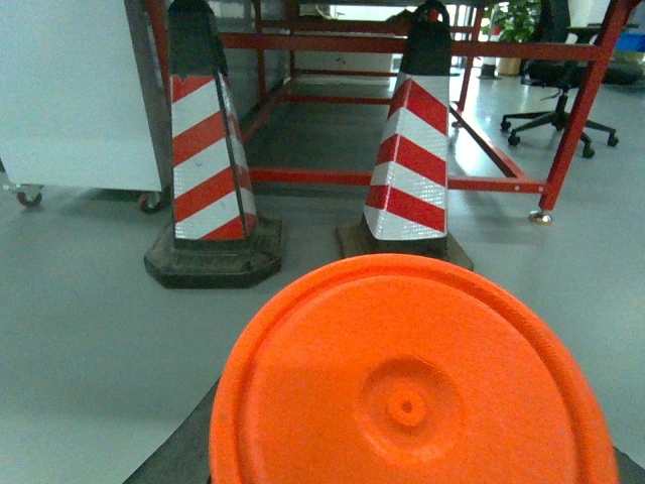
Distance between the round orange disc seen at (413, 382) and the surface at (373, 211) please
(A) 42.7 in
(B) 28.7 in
(A) 42.7 in
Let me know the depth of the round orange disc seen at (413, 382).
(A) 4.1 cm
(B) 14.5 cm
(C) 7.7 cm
(C) 7.7 cm
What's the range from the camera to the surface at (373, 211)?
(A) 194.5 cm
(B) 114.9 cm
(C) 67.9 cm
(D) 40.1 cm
(B) 114.9 cm
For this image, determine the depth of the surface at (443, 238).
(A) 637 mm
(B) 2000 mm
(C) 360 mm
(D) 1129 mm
(D) 1129 mm
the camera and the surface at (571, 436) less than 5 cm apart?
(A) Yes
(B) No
(B) No
